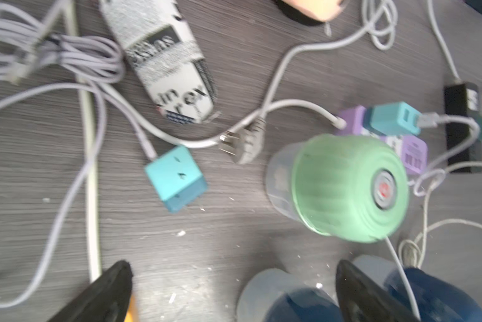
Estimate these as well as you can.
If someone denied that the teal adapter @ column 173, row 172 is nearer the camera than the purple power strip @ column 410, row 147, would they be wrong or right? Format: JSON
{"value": "wrong"}
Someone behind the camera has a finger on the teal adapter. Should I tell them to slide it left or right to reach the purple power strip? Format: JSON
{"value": "right"}
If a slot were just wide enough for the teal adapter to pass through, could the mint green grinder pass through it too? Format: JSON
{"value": "no"}
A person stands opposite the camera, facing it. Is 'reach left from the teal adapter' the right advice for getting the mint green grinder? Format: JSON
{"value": "yes"}
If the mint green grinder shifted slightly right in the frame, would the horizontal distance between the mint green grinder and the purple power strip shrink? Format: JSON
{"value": "yes"}
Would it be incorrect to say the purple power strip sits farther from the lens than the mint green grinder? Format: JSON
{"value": "no"}
